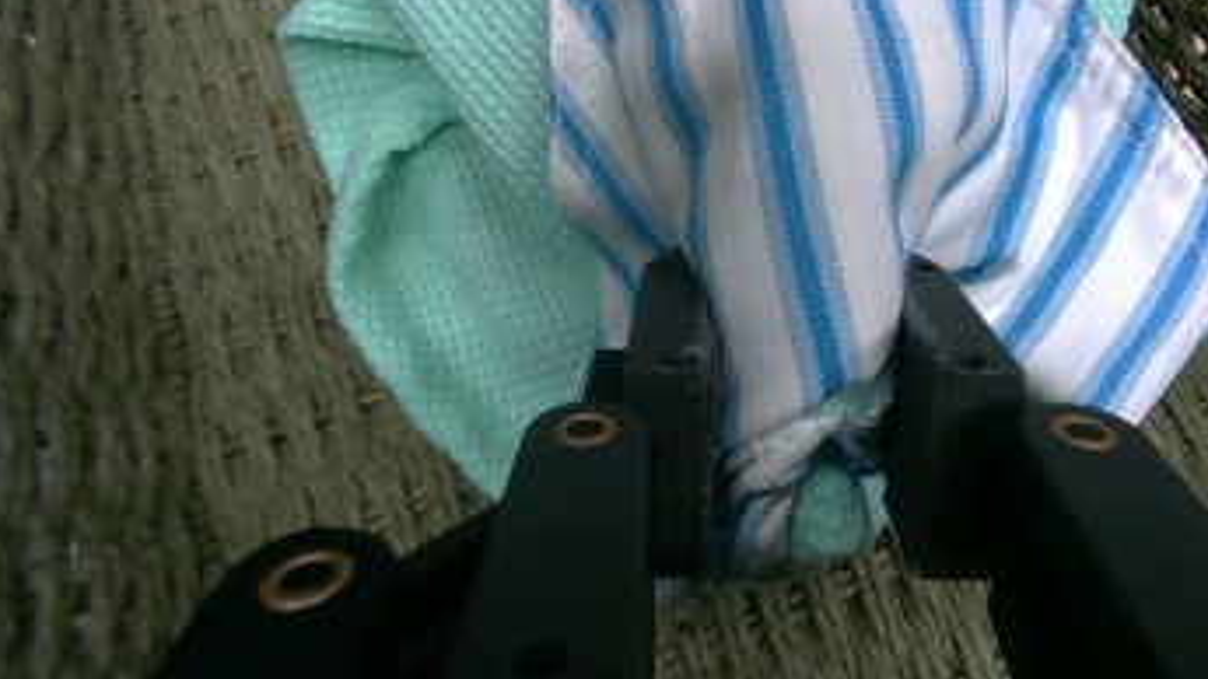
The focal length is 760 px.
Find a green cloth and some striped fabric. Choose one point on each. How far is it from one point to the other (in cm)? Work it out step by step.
Green cloth: at (414, 33), depth ~ 11.1 cm
Striped fabric: at (852, 96), depth ~ 8.5 cm
Difference in the image plane ~ 6.2 cm
Depth difference = 11.1 - 8.5 = 2.6 cm
Distance = sqrt(difference in the image plane**2 + depth difference**2) = sqrt(6.2**2 + 2.6**2) = 6.7 cm
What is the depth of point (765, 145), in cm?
8.5
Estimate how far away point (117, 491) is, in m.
0.14
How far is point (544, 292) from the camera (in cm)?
11.9
